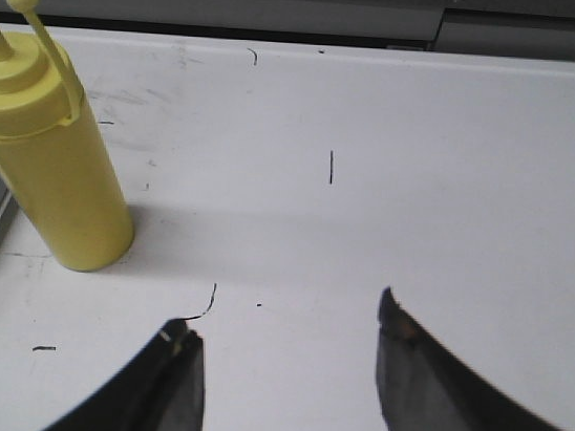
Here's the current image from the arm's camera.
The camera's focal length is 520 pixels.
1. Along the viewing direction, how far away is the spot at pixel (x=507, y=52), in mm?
Around 546 mm.
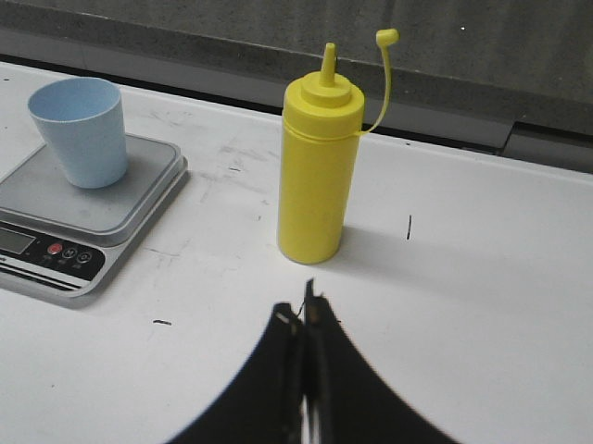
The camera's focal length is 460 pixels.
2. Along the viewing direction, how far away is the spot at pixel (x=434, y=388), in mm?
Around 352 mm.
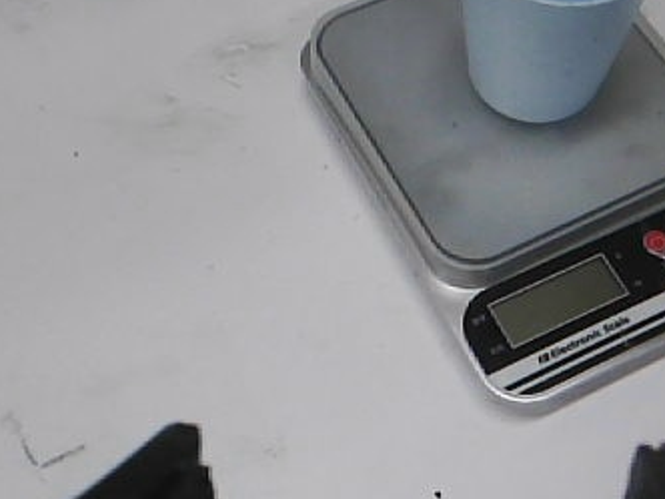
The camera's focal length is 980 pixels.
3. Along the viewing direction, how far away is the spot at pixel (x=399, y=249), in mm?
Around 423 mm.
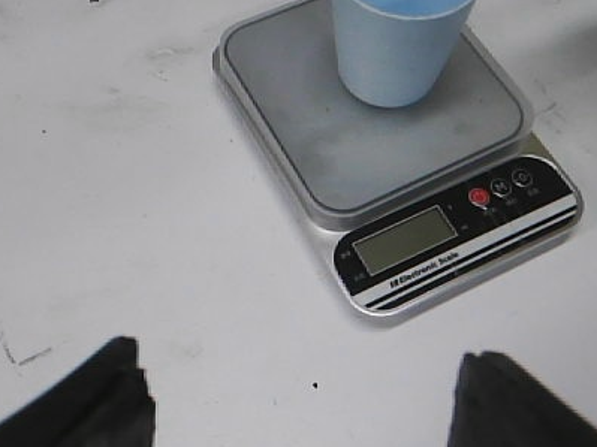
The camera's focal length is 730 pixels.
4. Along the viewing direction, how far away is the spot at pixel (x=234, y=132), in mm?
Around 447 mm.
